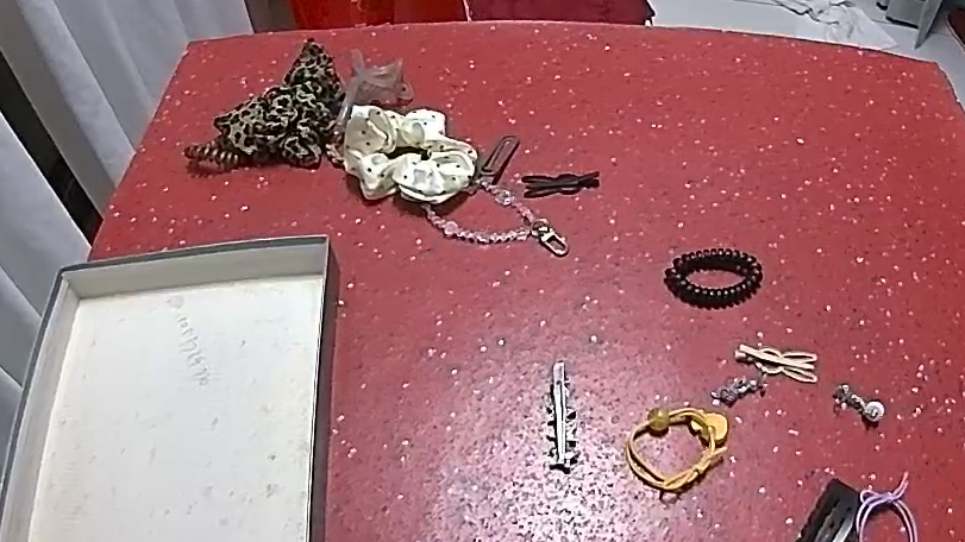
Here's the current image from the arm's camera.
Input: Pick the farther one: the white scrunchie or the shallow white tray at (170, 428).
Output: the white scrunchie
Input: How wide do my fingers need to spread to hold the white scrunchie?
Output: 97 mm
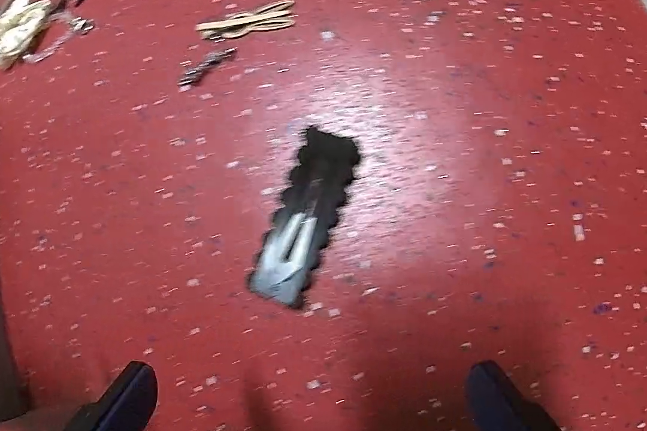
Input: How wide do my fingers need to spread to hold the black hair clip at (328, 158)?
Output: 25 mm
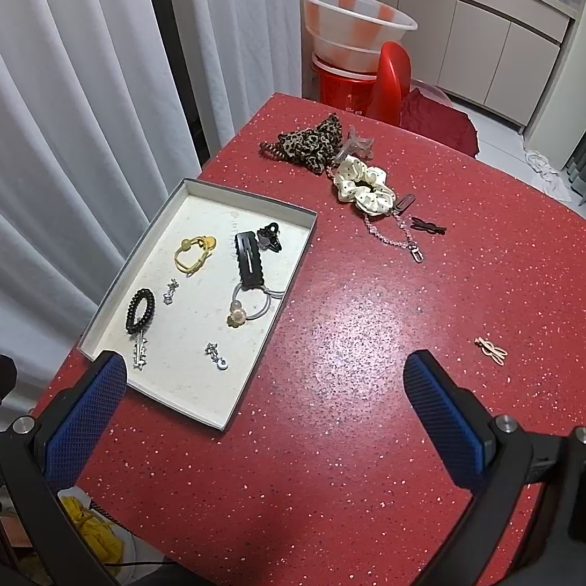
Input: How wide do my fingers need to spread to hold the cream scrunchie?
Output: 93 mm
